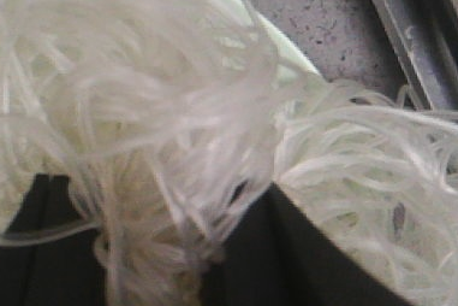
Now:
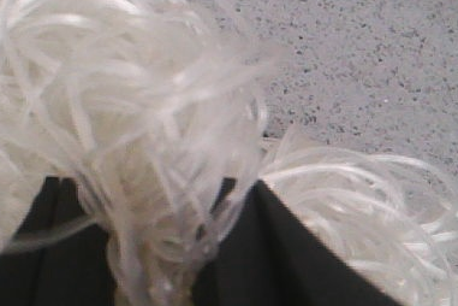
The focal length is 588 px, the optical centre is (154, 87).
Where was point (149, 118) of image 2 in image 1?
moved
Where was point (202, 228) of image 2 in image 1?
moved
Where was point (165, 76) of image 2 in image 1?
moved
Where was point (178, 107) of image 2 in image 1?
moved
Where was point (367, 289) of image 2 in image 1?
on the gripper
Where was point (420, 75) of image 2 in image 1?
out of view
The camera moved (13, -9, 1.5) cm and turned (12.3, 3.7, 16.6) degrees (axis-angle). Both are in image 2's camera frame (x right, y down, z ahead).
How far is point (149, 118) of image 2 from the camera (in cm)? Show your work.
In image 1: it moved, so can't triangulate
Depth by eye ≈ 10.4 cm
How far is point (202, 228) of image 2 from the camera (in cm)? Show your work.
In image 1: it moved, so can't triangulate
Depth by eye ≈ 9.5 cm
